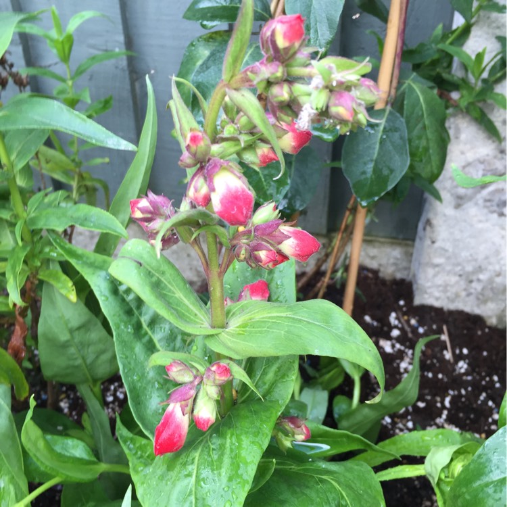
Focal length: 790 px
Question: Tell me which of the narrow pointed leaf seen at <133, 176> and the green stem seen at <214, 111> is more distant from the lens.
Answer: The narrow pointed leaf

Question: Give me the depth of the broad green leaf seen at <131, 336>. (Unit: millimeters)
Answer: 439 mm

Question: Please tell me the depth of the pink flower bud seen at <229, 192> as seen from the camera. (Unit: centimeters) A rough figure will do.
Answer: 35 cm

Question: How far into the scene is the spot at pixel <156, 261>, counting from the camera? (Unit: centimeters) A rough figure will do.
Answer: 42 cm

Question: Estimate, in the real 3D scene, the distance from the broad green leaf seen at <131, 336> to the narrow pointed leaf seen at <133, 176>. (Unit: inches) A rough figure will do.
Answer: 4 in

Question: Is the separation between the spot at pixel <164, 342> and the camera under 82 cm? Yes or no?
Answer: Yes

